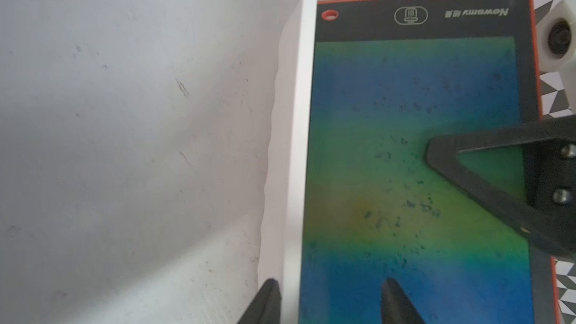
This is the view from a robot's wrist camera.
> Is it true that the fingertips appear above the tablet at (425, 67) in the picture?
no
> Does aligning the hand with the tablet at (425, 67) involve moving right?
yes
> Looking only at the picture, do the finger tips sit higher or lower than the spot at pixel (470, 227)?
lower
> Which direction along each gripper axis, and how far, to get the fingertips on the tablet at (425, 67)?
right 0.065 m, then up 0.061 m, then forward 0.093 m
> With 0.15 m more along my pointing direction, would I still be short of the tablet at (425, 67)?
no
